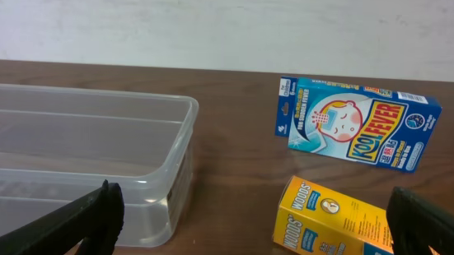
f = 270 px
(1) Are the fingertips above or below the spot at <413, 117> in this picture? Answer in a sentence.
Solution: The fingertips appear below the spot at <413, 117> in the picture.
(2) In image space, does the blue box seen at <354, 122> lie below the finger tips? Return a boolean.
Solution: False.
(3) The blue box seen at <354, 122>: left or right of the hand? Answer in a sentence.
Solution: Measured against the claw, the blue box seen at <354, 122> lies right.
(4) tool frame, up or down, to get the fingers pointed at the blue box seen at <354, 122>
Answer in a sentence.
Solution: To aim directly at the blue box seen at <354, 122>, the end effector must shift, in its own frame, down.
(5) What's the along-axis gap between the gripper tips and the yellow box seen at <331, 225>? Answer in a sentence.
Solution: The remaining forward travel before the fingers are even with the yellow box seen at <331, 225> is 8.5 cm.
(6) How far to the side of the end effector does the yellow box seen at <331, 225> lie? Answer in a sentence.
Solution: The TCP must translate sideways to align with the yellow box seen at <331, 225>, by 6.2 cm right.
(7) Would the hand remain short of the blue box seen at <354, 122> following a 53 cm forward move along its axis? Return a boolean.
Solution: False
